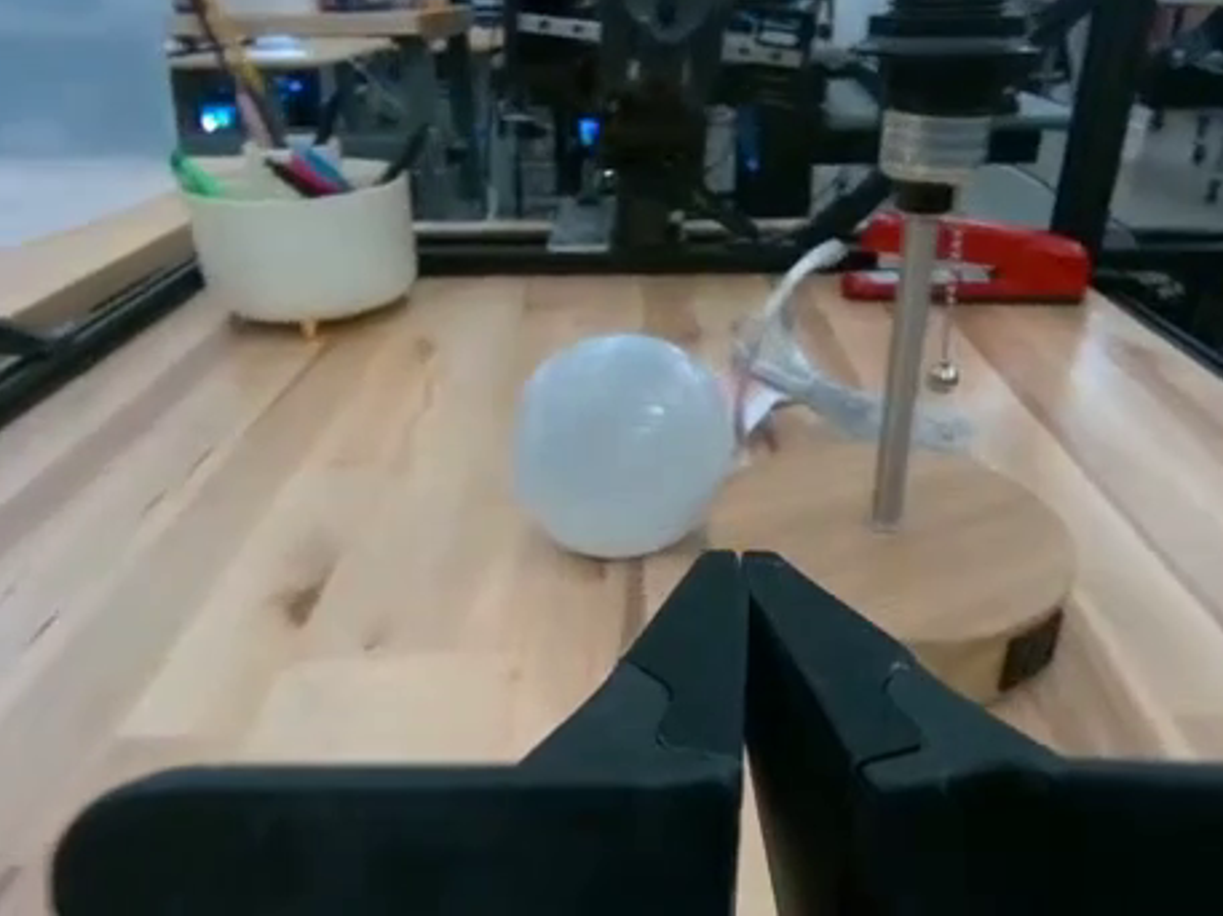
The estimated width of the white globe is 90 mm.
